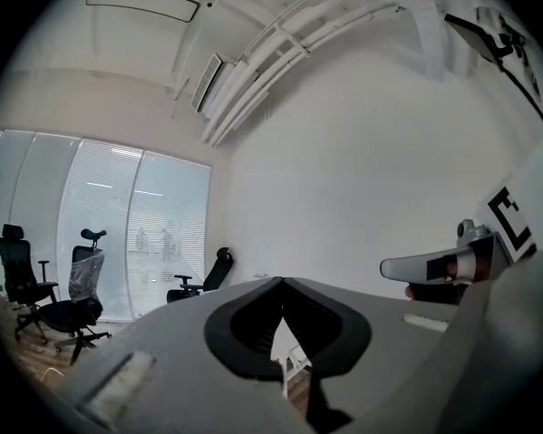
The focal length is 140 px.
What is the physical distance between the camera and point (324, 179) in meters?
0.85

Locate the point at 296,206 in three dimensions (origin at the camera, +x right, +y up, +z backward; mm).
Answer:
(191, 82, -1010)

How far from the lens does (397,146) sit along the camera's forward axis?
50.4 cm

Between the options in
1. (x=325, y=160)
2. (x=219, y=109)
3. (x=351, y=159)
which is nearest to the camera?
(x=351, y=159)

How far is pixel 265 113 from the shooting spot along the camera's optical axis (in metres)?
1.52

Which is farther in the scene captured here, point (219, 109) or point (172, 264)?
point (172, 264)

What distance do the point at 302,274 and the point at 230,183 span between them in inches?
65.43

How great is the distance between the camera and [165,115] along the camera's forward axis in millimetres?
1491

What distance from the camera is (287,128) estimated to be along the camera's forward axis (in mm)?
1164

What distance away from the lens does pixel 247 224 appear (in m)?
1.51

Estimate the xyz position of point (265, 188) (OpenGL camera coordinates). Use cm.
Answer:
(-6.4, 27.9, -133.3)

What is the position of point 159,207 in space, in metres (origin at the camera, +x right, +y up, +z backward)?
(-1.449, 0.103, -1.491)

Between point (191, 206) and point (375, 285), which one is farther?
point (191, 206)

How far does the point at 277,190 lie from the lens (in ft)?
3.90

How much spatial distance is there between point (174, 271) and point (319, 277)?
68.55 inches

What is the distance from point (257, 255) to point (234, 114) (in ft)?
5.59

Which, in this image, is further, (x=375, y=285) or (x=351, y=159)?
(x=351, y=159)

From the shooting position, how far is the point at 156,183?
1.48 metres

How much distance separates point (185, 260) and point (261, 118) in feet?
7.07

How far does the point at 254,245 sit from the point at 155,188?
1.49m

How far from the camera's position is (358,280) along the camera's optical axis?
2.058ft

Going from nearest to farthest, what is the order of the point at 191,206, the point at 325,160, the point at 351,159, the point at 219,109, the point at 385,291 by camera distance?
the point at 385,291 < the point at 351,159 < the point at 325,160 < the point at 219,109 < the point at 191,206

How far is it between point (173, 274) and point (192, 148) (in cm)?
182.3
